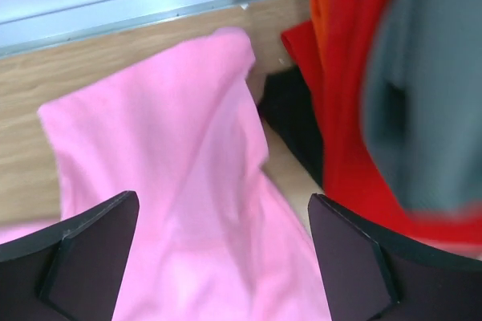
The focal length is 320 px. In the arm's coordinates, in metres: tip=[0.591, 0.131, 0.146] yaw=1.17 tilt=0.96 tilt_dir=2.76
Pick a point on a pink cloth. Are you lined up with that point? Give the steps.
Pink cloth: at (222, 279)
Going straight down, the gripper lands at: (228, 195)
Offset right in the image: about -0.005 m
Offset up in the image: about -0.070 m
Image right, in the arm's axes = (cos(yaw), sin(yaw)) = (cos(1.17), sin(1.17)) = (0.390, 0.921)
Image up, in the arm's axes = (-sin(yaw), cos(yaw)) = (-0.921, 0.390)
Move = offset right * image right + offset up * image up = -0.005 * (0.390, 0.921) + (-0.070) * (-0.921, 0.390) = (0.063, -0.032) m
Goal = tip + move = (0.591, 0.131) + (0.063, -0.032) = (0.654, 0.099) m
Length of the move = sqrt(0.063^2 + (-0.032)^2) = 0.071 m
Lined up (within 0.02 m)? 0.071 >= 0.02, so no
